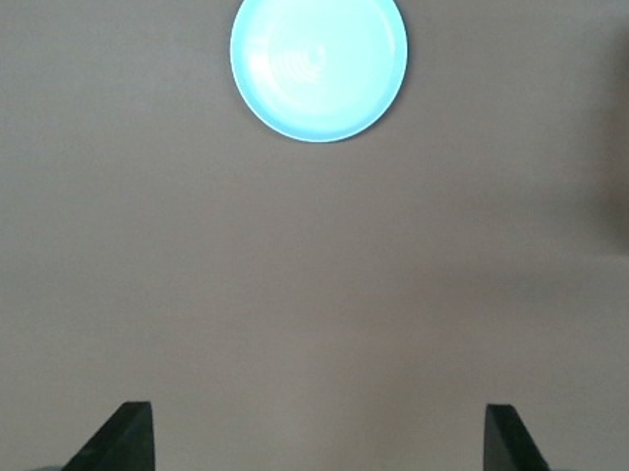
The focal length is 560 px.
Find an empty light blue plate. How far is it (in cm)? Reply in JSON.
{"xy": [319, 49], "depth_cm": 59.5}
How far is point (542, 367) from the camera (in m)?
0.659
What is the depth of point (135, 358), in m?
0.675
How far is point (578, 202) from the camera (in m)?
0.622
